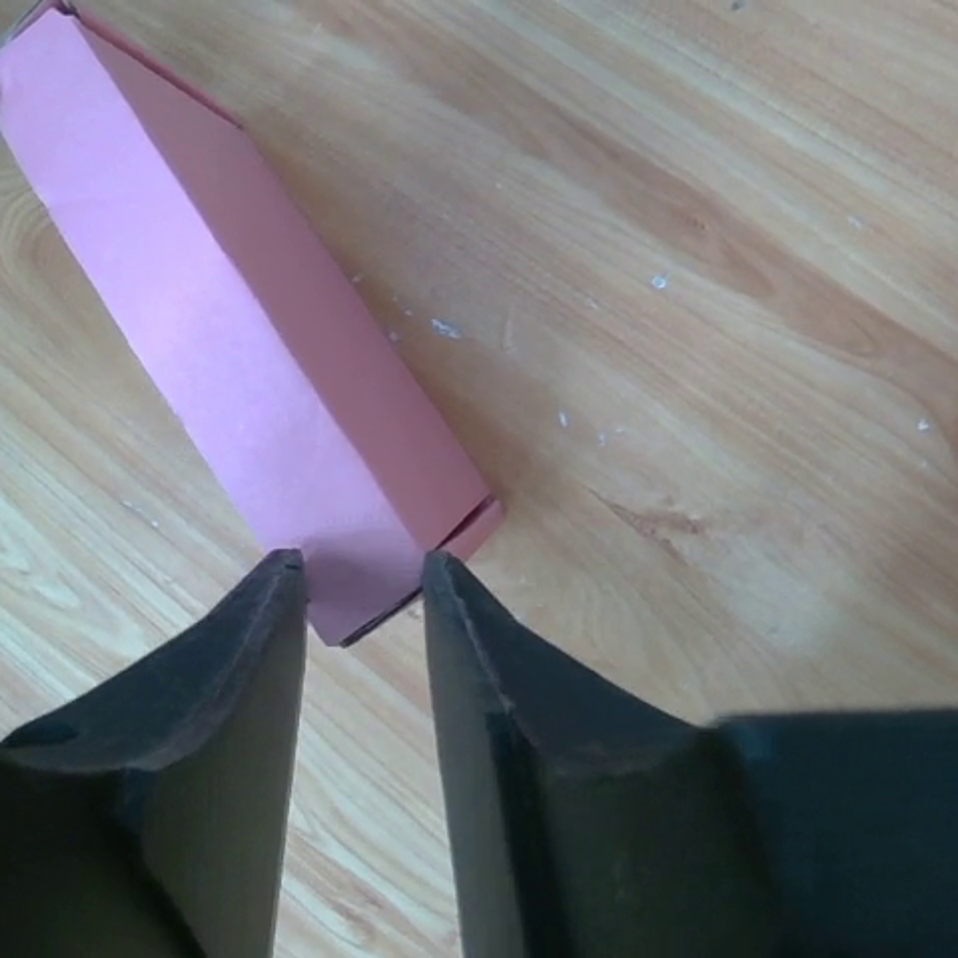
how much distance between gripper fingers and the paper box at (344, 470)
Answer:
0.7 inches
